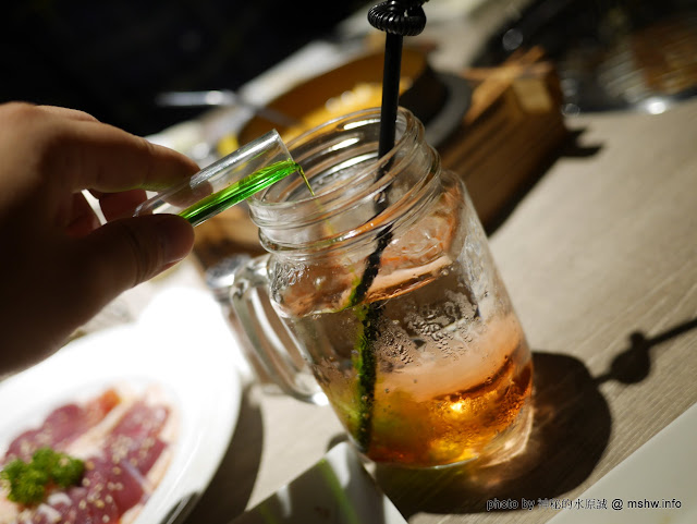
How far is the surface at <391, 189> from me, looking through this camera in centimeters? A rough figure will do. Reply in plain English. The surface at <391, 189> sits 28 cm from the camera.
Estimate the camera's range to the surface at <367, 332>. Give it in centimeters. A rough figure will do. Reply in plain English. Looking through the camera, the surface at <367, 332> is about 28 cm away.
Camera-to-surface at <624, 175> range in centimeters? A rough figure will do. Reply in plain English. Seen from the camera, the surface at <624, 175> lies at a depth of 43 cm.
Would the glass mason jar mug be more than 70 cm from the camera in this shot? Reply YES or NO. NO
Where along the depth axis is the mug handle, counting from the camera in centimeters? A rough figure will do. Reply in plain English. Judging by eye, the mug handle is 33 cm from the camera.
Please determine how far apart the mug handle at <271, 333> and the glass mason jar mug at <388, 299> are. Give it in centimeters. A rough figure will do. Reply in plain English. The Euclidean distance from the mug handle at <271, 333> to the glass mason jar mug at <388, 299> measures 7 cm.
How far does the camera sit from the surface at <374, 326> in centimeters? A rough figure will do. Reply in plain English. The scene depth at the surface at <374, 326> is 28 cm.
